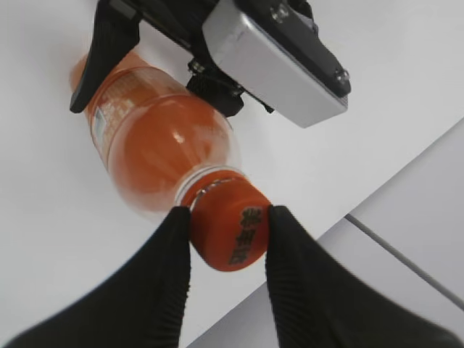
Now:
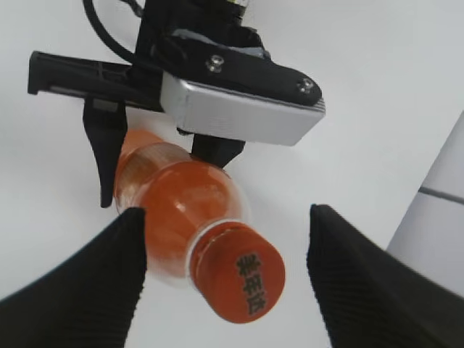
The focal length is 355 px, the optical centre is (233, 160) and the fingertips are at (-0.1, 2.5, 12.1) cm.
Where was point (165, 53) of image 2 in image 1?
out of view
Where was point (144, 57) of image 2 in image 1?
out of view
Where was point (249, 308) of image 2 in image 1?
[231, 258]
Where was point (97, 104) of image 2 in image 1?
[114, 3]
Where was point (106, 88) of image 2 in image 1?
out of view
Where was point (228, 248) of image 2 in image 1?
[237, 194]
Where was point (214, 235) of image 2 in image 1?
[219, 178]
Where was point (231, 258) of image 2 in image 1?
[239, 205]
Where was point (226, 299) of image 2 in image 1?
[217, 244]
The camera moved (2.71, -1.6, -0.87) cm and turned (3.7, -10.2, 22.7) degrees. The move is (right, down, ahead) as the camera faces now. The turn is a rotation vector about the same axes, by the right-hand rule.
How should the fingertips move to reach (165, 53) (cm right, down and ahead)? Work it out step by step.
In image 1: out of view, so can't triangulate
Depth ≈ 13.6 cm
Right of the camera = (x − centre x) × depth ÷ focal length = (165 − 233) × 13.6 ÷ 355 = -2.6 cm
Down from the camera = (y − centre y) × depth ÷ focal length = (53 − 160) × 13.6 ÷ 355 = -4.1 cm
From the fingertips = (right, down, depth) − fingertips = (-2.6, -4.1, 13.6) − (-0.1, 2.5, 12.1) = (-2.5, -6.6, 1.5) cm
Between the fingers? no
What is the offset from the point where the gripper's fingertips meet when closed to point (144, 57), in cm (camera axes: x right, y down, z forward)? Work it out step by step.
In image 1: out of view, so can't triangulate
Depth ≈ 18.7 cm
Right of the camera = (x − centre x) × depth ÷ focal length = (144 − 233) × 18.7 ÷ 355 = -4.7 cm
Down from the camera = (y − centre y) × depth ÷ focal length = (57 − 160) × 18.7 ÷ 355 = -5.4 cm
From the fingertips = (right, down, depth) − fingertips = (-4.7, -5.4, 18.7) − (-0.1, 2.5, 12.1) = (-4.6, -7.9, 6.6) cm
Between the fingers? no
